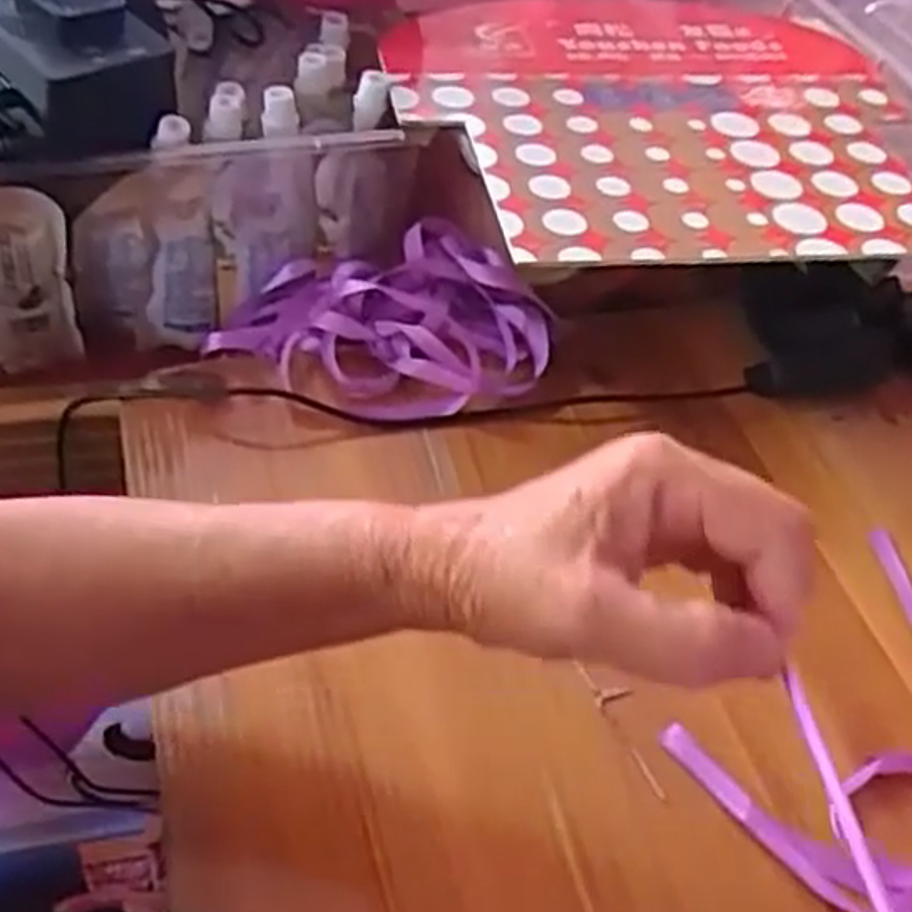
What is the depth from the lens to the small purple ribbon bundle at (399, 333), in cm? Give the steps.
Edge pixels: (204, 355), (511, 267)
Physical span across the line of sight ≈ 16.6 cm
Span in the image = √((511 − 204)² + (355 − 267)²) = 319 px
Focal length ≈ 1140 px
Distance from the camera = focal length × physical span ÷ span in the image = 1140 × 16.6 ÷ 319 = 59.3 cm
